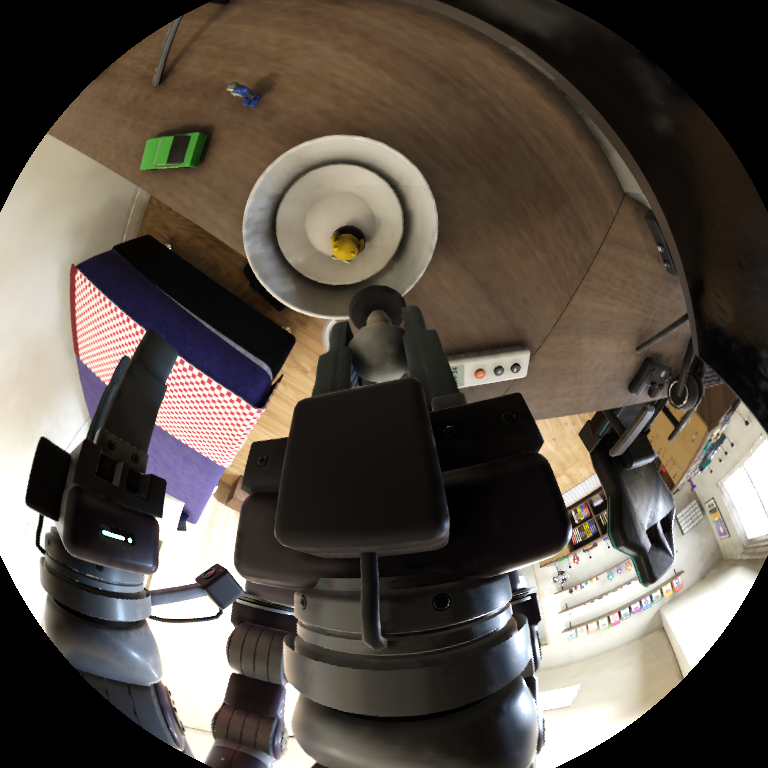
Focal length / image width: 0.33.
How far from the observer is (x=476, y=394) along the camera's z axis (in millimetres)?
345

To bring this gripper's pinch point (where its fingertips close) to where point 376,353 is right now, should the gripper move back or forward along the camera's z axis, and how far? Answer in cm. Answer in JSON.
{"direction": "back", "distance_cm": 2.9}

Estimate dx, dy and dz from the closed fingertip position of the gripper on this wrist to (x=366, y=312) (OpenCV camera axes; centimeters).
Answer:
(-0.9, -1.7, 1.3)

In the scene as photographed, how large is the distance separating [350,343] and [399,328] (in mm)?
27

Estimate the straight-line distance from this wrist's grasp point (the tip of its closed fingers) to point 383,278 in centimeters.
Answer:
8.5

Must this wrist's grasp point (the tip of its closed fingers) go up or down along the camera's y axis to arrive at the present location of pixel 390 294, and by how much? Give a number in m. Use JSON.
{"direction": "up", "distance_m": 0.027}

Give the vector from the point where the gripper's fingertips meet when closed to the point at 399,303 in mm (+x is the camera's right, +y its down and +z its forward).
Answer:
(13, -22, 10)

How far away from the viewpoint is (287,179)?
0.486 feet

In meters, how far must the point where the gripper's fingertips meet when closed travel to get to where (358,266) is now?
0.094

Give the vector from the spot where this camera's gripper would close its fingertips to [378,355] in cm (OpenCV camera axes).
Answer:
(0.0, 1.8, -2.9)

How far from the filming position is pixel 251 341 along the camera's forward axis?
2.517 feet

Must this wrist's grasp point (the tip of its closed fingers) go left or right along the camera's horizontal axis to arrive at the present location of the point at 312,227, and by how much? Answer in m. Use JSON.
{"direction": "left", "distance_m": 0.061}

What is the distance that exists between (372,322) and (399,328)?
0.027 metres

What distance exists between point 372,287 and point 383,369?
0.062 meters

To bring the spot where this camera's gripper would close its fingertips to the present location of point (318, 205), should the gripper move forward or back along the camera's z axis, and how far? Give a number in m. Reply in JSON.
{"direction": "forward", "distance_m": 0.022}

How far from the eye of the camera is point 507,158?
15.9 centimetres

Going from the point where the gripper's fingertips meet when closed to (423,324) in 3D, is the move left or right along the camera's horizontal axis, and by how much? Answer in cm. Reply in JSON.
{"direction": "right", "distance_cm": 2.3}

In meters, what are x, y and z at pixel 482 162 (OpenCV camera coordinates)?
(0.096, -0.215, 0.166)

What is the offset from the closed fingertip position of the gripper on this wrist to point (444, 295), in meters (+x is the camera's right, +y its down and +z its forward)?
(0.068, -0.064, 0.103)

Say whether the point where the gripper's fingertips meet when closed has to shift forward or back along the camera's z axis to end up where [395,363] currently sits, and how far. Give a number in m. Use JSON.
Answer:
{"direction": "back", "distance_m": 0.025}
